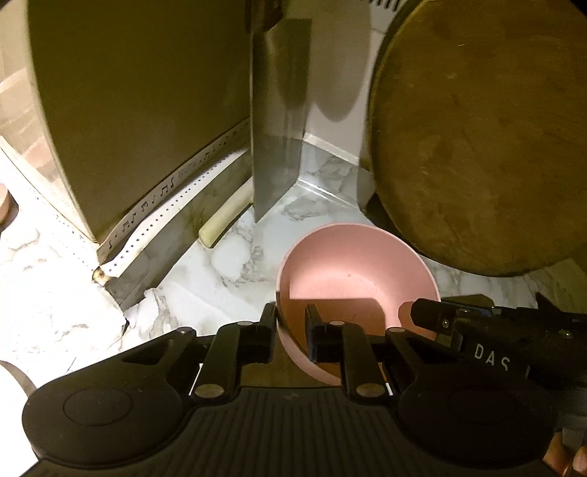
### Which one is farther, camera-wise: the large round wooden cutting board at (484, 139) or the white marble counter at (228, 267)?
[1] the large round wooden cutting board
[2] the white marble counter
2

### If you stretched a string from the large round wooden cutting board at (484, 139) straight to the cleaver blade at (278, 121), how long would it be?
[1] 184 millimetres
[2] 94 millimetres
[3] 360 millimetres
[4] 704 millimetres
1

### Length of the straight line joining the cream handle at (223, 219) and the white marble counter at (228, 267)?
[1] 49 millimetres
[2] 171 millimetres
[3] 320 millimetres
[4] 92 millimetres
1

### Camera-wise, the pink bowl at (352, 267) or the tall beige appliance at (139, 95), which is closer?
[1] the tall beige appliance
[2] the pink bowl
1

### depth of the cream handle at (223, 219)
[1] 269 millimetres
[2] 704 millimetres
[3] 435 millimetres
1

